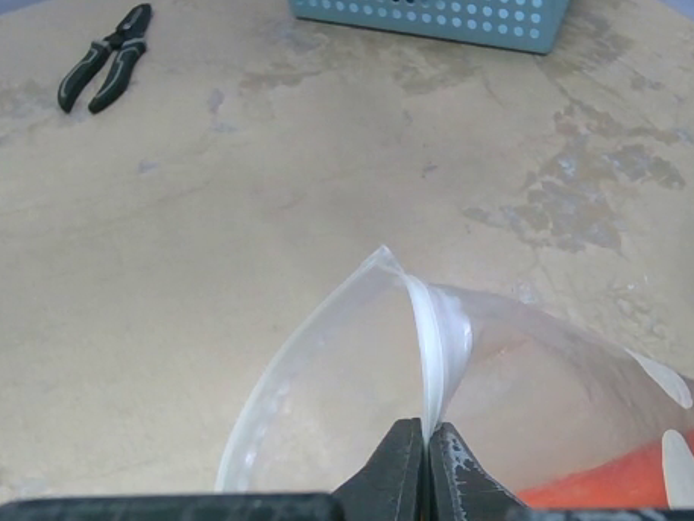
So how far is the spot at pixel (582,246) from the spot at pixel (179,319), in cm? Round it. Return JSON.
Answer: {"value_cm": 28}
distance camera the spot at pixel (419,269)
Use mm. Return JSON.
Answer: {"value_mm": 456}
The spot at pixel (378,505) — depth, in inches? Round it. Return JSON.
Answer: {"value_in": 3}
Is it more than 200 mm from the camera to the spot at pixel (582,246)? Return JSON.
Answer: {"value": true}
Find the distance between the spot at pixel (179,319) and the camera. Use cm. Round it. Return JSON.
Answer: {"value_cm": 46}
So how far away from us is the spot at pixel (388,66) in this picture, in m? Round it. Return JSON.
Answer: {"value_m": 0.62}
